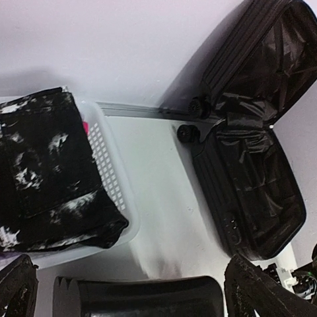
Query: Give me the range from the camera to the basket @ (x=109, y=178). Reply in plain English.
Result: Relative to the camera, the basket @ (x=109, y=178) sits at a depth of 36 cm.
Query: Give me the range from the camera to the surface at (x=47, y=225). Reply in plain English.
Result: Relative to the camera, the surface at (x=47, y=225) sits at a depth of 25 cm.
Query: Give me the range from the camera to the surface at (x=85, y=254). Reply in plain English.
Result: Relative to the camera, the surface at (x=85, y=254) sits at a depth of 26 cm.
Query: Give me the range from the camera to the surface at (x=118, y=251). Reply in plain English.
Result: Relative to the camera, the surface at (x=118, y=251) sits at a depth of 40 cm.
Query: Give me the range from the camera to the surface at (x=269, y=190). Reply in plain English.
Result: Relative to the camera, the surface at (x=269, y=190) sits at a depth of 76 cm.
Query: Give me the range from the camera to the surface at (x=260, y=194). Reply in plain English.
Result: Relative to the camera, the surface at (x=260, y=194) sits at a depth of 71 cm.
